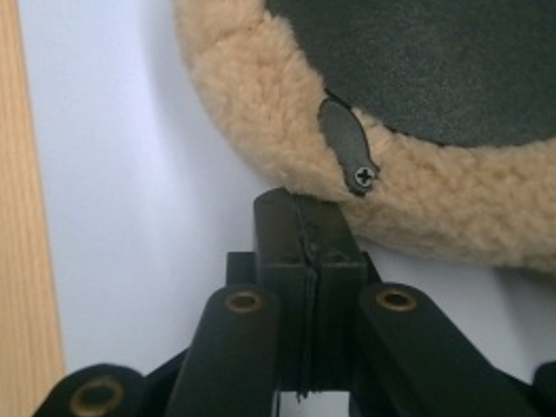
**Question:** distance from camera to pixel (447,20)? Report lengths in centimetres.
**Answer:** About 11.9 centimeters

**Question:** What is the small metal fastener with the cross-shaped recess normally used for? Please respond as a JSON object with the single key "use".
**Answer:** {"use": "fastening parts together"}

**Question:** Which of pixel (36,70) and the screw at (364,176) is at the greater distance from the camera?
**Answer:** Pixel (36,70)

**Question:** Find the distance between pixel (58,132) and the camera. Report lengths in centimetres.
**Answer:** About 12.2 centimeters

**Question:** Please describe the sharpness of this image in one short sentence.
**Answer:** The image is slightly soft, although the main objects remain clearly recognisable.

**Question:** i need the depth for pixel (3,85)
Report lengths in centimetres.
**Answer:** About 14.4 centimeters

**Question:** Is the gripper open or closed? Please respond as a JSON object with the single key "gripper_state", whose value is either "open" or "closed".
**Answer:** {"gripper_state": "closed"}

